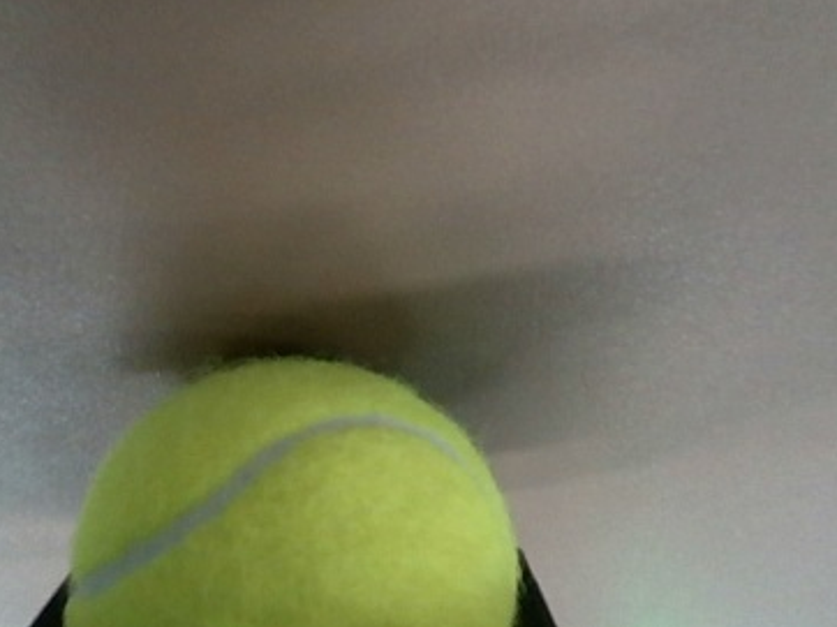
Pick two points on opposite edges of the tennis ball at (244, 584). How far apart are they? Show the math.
Actual span ≈ 5.6 cm
Endpoints: (72, 584), (516, 584)
Span in pixels = 516 - 72 = 444 px
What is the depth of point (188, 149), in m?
0.107
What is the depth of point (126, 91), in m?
0.100
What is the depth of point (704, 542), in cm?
19.8
